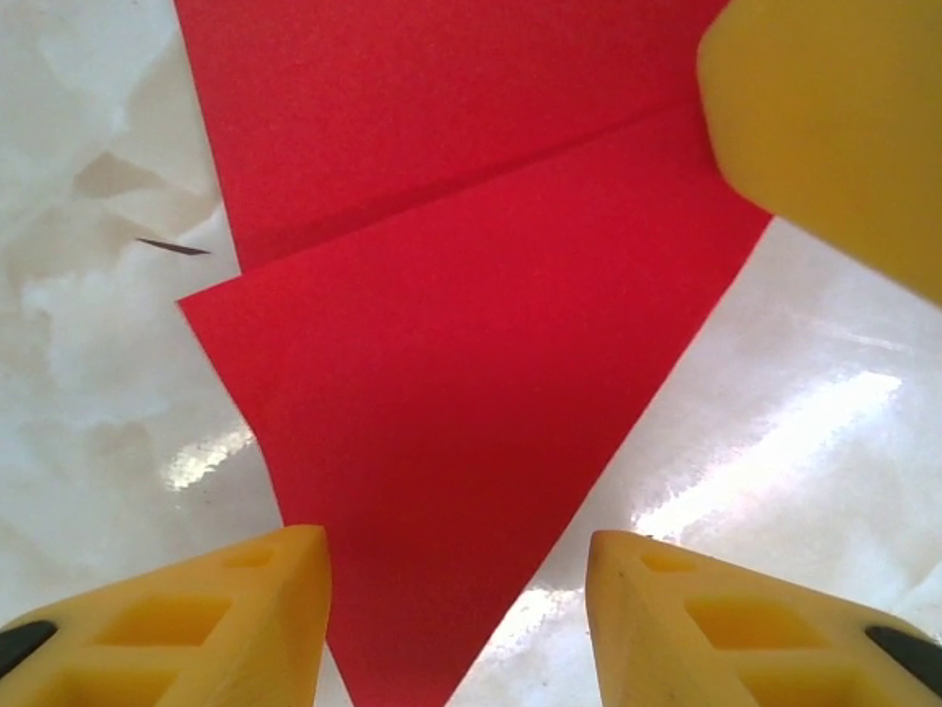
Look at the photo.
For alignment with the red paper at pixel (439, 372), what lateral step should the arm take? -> left 0.4 cm
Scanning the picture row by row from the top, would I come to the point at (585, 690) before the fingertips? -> no
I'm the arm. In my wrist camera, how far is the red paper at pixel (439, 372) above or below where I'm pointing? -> up 1.4 cm
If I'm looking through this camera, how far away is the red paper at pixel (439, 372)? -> 11.5 cm
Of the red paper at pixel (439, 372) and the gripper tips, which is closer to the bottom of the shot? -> the gripper tips
